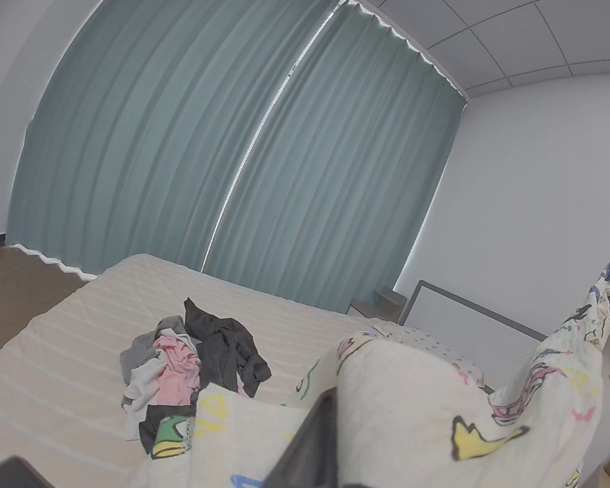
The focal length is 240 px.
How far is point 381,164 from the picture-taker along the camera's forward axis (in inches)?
74.26

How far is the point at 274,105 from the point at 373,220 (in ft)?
3.885

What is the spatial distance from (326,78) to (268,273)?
1.545 metres

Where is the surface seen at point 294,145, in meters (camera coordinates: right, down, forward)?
(-0.090, -0.706, 1.670)

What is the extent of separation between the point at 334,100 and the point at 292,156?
22.24 inches

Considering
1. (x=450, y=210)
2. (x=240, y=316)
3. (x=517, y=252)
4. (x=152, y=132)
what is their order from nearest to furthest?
(x=240, y=316) → (x=517, y=252) → (x=152, y=132) → (x=450, y=210)

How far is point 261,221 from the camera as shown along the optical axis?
5.574 ft

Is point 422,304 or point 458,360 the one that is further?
point 422,304

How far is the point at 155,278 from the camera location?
3.339 ft

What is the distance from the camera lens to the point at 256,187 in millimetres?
1649

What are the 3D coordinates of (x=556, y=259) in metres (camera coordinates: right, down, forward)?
(1.437, 0.050, 0.900)

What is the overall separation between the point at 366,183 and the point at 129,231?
1783 millimetres

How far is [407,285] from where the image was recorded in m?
1.977

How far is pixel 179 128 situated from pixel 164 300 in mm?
1170

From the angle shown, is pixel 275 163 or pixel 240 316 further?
pixel 275 163

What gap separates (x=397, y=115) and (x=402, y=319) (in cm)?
178.0

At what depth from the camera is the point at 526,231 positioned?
113.6 centimetres

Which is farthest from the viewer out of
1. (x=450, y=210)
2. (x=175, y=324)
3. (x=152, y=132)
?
(x=450, y=210)

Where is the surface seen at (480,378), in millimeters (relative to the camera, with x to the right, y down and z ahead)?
(969, 750, 969)

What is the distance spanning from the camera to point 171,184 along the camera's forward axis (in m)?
1.483

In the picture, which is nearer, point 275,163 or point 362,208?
point 275,163

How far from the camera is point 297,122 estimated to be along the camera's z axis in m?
1.645

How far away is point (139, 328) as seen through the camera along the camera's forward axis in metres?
0.624
